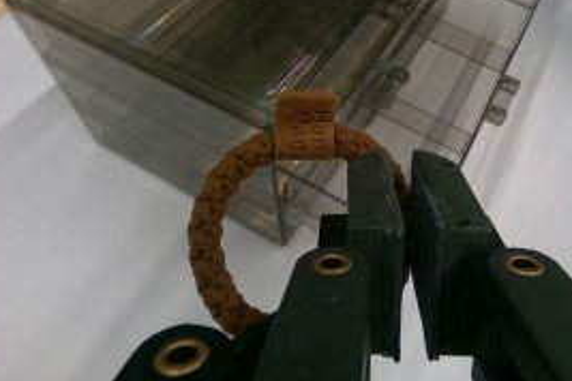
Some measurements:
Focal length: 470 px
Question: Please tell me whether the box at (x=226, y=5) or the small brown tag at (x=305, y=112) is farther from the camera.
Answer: the box

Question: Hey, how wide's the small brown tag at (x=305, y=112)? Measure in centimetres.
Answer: 1.2 centimetres

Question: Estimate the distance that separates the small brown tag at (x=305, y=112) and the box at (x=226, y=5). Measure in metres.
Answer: 0.169 metres

